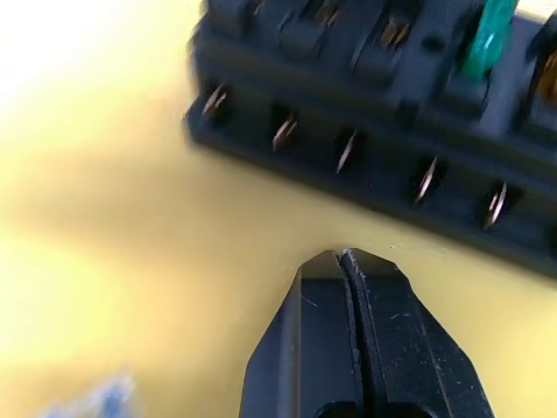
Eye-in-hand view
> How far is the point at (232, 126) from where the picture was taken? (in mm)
103
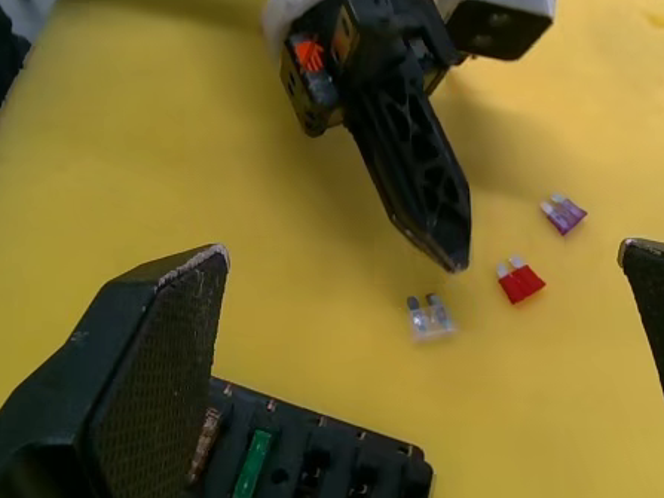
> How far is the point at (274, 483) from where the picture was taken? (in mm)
175
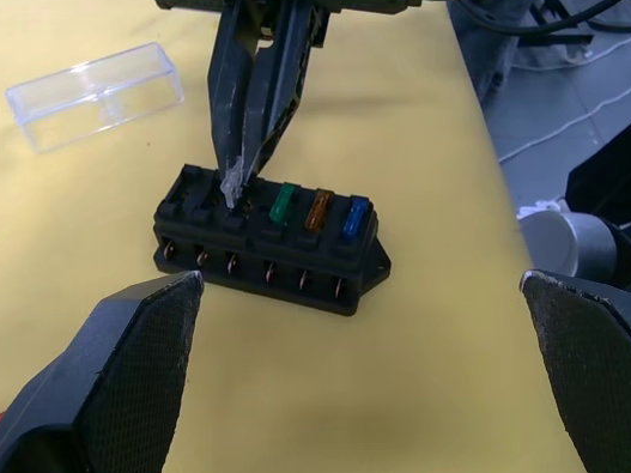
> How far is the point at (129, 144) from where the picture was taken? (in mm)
262
